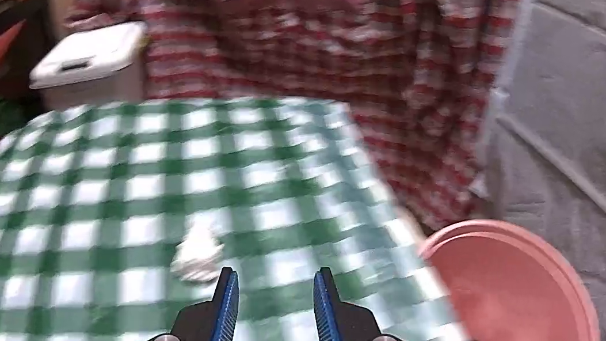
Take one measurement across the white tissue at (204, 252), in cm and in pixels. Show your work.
Actual size ≈ 3.2 cm
Endpoints: (179, 244), (220, 258)
Apparent size = √((220 − 179)² + (258 − 244)²) = 43 px
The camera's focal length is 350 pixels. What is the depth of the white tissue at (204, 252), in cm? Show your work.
Distance from the camera = focal length × actual size / apparent size = 350 × 3.2 / 43 = 26.0 cm
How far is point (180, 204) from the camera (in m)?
0.326
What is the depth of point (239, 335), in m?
0.235
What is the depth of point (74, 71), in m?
0.508
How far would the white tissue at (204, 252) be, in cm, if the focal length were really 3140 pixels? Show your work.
Distance from the camera = focal length × actual size / apparent size = 3140 × 3.2 / 43 = 233.7 cm
